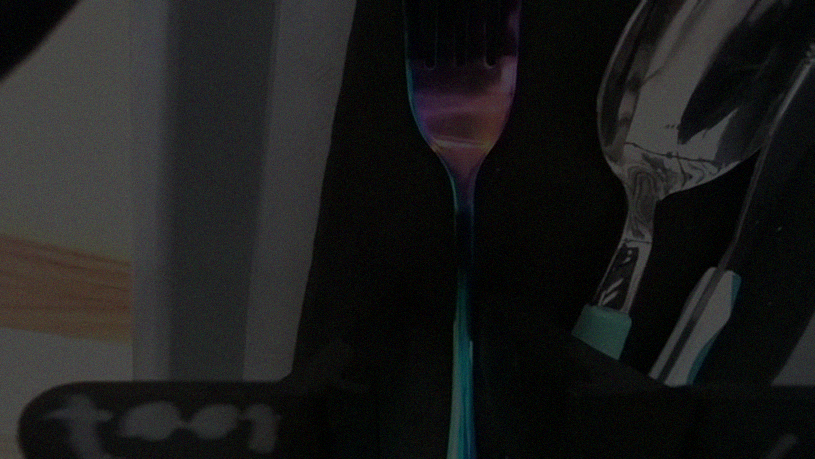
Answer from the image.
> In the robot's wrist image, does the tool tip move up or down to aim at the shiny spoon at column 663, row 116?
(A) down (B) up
B
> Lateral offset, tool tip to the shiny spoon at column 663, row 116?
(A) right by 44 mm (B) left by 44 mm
A
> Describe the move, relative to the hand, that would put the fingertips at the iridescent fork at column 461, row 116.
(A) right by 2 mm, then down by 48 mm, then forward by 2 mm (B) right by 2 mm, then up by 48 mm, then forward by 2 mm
B
